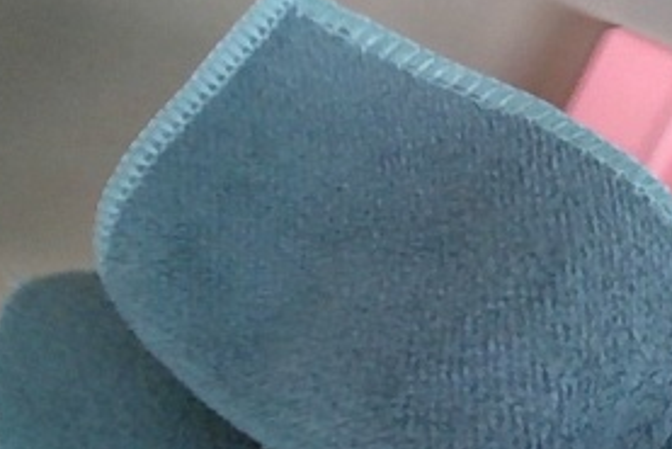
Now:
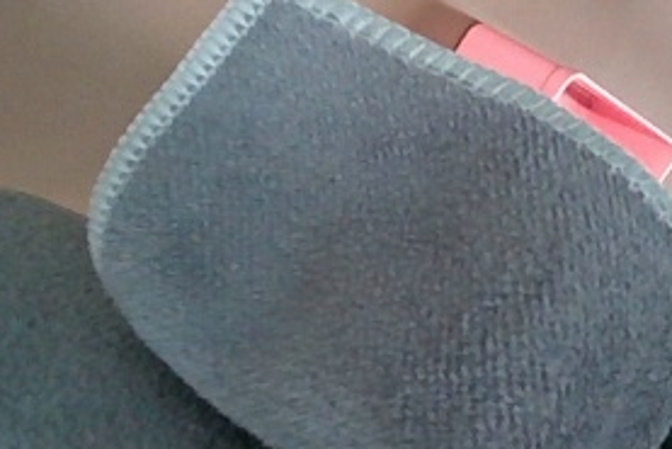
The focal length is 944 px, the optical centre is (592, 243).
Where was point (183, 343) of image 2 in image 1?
moved
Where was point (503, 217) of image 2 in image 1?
moved
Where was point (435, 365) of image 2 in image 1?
moved
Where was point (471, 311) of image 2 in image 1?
moved
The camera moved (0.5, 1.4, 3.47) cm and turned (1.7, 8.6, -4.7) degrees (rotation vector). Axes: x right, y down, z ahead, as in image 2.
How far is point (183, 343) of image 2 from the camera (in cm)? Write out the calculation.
In image 1: it moved, so can't triangulate
Estimated depth ≈ 16.0 cm
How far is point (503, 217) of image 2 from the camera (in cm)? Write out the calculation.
In image 1: it moved, so can't triangulate
Estimated depth ≈ 16.3 cm
